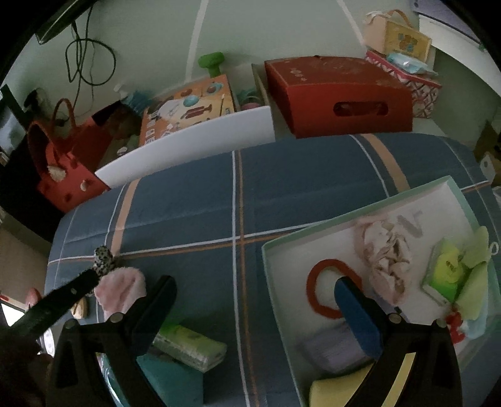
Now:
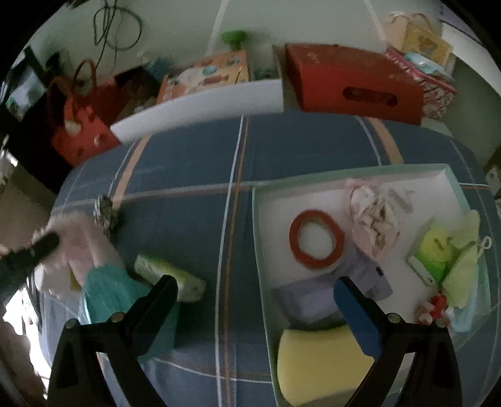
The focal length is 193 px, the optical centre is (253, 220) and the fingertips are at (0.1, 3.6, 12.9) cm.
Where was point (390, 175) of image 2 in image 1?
[397, 202]
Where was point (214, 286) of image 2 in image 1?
[235, 349]
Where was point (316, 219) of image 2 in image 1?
[331, 268]
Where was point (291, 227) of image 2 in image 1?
[308, 281]
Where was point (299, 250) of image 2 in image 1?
[318, 303]
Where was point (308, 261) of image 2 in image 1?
[328, 312]
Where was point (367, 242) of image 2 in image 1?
[386, 289]
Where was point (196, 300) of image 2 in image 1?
[219, 363]
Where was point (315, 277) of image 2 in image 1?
[337, 326]
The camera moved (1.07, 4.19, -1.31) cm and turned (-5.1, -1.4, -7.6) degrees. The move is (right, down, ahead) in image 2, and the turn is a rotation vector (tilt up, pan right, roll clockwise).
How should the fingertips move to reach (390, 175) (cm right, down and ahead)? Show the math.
In image 1: (397, 202)
Lens distortion: too large to triangulate
Depth ≈ 19.1 cm
Right of the camera ≈ 17.0 cm
Down from the camera ≈ -5.7 cm
Offset = (right, down, depth) − fingertips = (17.0, -5.7, 19.1) − (0.1, 3.6, 12.9) = (16.9, -9.3, 6.2) cm
Between the fingers? no
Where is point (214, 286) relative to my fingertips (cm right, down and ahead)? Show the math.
In image 1: (235, 349)
Lens distortion: too large to triangulate
Depth ≈ 18.9 cm
Right of the camera ≈ -4.1 cm
Down from the camera ≈ 6.8 cm
Offset = (right, down, depth) − fingertips = (-4.1, 6.8, 18.9) − (0.1, 3.6, 12.9) = (-4.2, 3.2, 6.0) cm
Between the fingers? no
